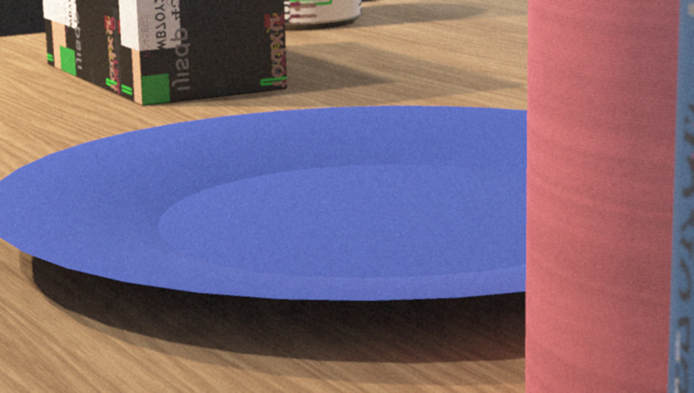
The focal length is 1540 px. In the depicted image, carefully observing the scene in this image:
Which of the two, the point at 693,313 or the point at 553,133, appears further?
the point at 553,133

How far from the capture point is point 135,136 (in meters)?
0.508

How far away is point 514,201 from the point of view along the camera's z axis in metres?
0.453

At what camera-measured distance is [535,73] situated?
0.282m

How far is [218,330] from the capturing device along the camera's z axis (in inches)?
14.16

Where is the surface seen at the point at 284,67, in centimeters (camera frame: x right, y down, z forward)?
(-2.7, -5.5, 66.1)

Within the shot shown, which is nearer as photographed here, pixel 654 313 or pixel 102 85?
pixel 654 313

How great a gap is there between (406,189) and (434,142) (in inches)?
1.82

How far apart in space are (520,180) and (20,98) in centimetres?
26.6

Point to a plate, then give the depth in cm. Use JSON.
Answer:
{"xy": [289, 204], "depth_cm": 45.6}

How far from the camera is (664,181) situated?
0.258 meters

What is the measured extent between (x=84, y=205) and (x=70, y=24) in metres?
0.285

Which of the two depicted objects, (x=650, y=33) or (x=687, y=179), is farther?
(x=650, y=33)

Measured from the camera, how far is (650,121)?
0.844 feet

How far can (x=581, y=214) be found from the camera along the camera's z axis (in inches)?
10.71

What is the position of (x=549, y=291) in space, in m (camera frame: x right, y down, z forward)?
(0.038, 0.018, 0.285)

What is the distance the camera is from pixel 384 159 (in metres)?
0.507

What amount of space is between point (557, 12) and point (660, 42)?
23 mm
